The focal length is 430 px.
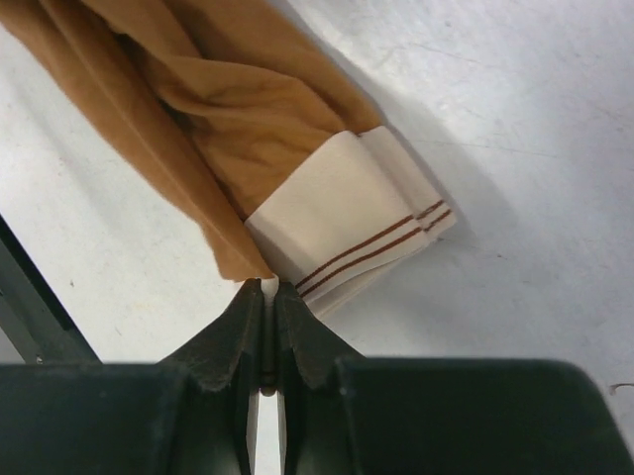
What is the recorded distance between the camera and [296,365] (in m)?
0.07

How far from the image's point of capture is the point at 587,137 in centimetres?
11.1

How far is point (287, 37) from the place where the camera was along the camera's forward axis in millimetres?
133

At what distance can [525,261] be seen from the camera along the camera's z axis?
131 millimetres

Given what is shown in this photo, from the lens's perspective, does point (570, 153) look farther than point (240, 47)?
No

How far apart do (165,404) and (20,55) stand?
0.25 m

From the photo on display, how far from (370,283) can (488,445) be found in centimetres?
13.0

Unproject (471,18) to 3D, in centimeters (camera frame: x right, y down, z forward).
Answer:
(3.9, -5.5, 11.2)

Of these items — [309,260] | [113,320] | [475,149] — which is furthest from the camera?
[113,320]

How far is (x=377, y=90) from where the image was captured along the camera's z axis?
13.1 cm

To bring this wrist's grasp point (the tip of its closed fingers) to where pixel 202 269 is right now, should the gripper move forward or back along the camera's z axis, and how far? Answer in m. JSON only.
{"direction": "forward", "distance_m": 0.061}

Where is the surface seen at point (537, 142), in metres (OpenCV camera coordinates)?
(0.057, -0.025, 0.117)

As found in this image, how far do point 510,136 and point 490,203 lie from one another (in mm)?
20

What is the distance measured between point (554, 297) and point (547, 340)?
0.02m

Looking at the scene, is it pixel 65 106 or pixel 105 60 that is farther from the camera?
pixel 65 106

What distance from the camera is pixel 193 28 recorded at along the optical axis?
0.14 meters

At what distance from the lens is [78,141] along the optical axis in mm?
216

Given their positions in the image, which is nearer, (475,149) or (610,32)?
(610,32)

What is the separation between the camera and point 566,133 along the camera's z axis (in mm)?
113

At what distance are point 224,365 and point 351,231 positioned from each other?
73 millimetres

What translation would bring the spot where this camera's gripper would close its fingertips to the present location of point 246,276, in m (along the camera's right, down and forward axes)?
(-0.009, -0.003, 0.011)

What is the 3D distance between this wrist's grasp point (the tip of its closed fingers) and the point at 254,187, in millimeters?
37

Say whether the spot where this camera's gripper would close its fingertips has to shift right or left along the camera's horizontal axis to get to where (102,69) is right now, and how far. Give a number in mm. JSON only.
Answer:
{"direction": "left", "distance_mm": 61}

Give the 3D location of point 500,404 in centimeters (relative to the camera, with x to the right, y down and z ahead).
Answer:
(1.4, 1.2, 3.3)

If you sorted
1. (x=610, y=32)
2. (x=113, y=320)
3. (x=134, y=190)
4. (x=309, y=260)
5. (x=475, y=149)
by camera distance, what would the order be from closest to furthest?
(x=610, y=32) → (x=475, y=149) → (x=309, y=260) → (x=134, y=190) → (x=113, y=320)

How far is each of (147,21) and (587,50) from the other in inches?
5.07

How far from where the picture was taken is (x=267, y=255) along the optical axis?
0.15 metres
